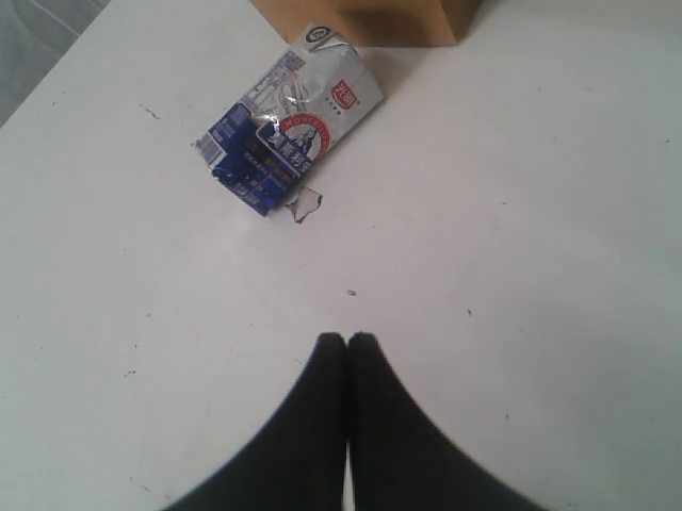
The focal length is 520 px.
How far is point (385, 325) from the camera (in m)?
0.240
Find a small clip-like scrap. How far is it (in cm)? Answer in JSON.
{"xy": [306, 205], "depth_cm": 30.2}
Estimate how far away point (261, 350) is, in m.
0.270
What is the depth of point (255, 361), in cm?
26.9
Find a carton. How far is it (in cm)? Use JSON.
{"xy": [288, 133], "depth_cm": 28.2}
